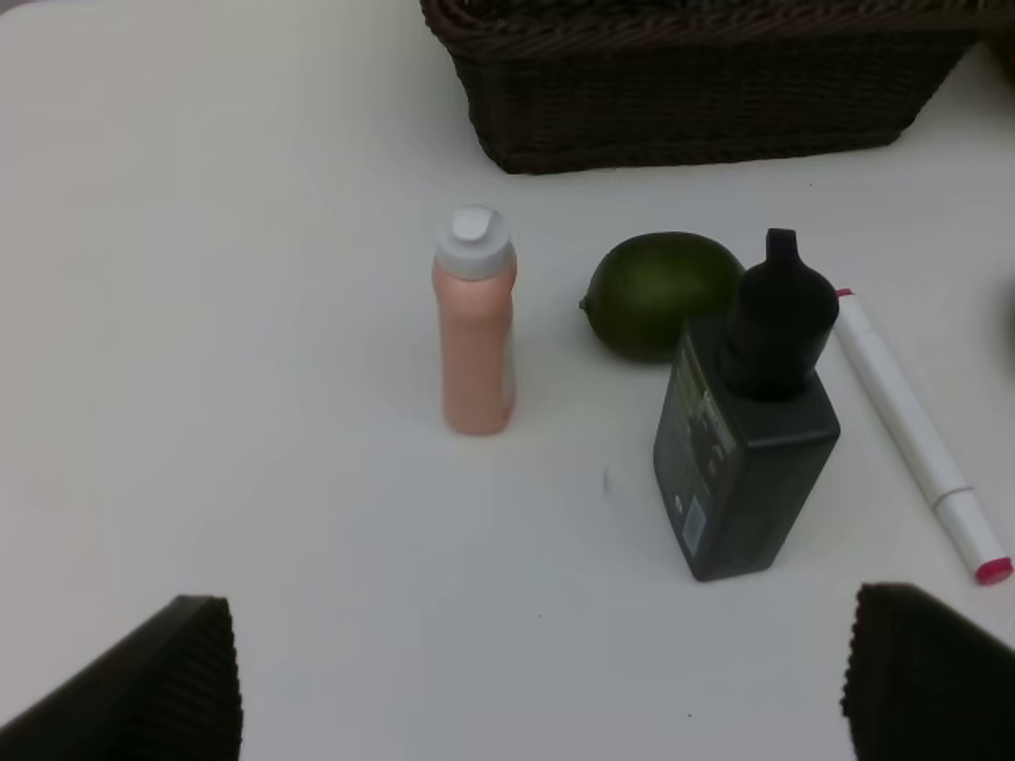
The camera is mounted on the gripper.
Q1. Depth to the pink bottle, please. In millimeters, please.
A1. Maybe 373 mm.

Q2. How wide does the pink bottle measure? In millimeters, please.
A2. About 30 mm, judging by the image.

